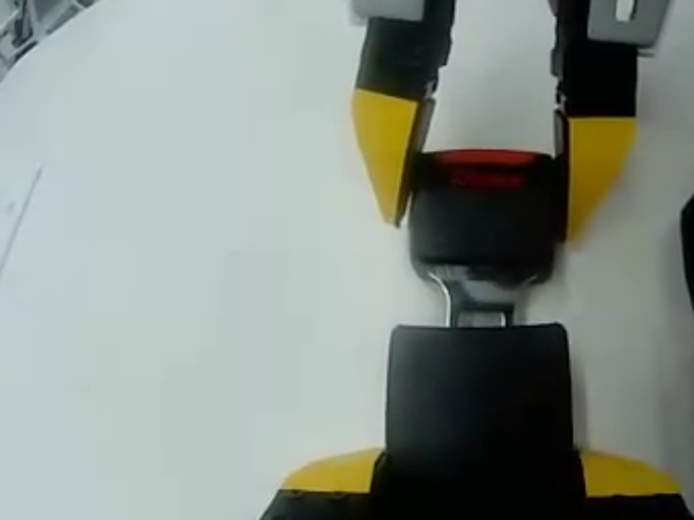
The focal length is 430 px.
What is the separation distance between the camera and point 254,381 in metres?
0.157

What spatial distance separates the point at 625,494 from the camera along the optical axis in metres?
0.068

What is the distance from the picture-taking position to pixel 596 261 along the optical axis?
0.139m

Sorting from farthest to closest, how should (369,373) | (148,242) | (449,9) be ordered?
(148,242), (369,373), (449,9)

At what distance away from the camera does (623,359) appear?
12.0 centimetres

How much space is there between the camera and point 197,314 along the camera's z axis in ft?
0.587

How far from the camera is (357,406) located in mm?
142

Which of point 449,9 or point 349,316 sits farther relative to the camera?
point 349,316

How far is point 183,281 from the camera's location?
189 millimetres

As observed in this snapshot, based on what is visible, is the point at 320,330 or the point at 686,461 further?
the point at 320,330

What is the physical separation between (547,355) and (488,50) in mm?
174

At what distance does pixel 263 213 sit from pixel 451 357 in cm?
11.2

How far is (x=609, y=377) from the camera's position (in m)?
0.119

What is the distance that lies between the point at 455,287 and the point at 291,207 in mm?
85

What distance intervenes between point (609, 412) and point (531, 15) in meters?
0.226

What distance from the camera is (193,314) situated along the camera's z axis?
0.589ft

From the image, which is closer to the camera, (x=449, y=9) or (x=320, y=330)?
(x=449, y=9)

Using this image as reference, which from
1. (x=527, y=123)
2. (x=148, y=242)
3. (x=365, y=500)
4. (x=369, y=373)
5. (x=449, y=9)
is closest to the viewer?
(x=365, y=500)

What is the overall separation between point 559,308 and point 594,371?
2.6 centimetres

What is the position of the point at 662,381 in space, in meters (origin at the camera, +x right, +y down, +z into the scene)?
(0.100, 0.043, 0.112)

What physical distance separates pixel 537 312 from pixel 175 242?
165mm

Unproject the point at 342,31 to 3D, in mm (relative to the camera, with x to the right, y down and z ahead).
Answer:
(-10, -143, 251)

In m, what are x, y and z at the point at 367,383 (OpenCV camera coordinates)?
(0.006, 0.042, 0.145)
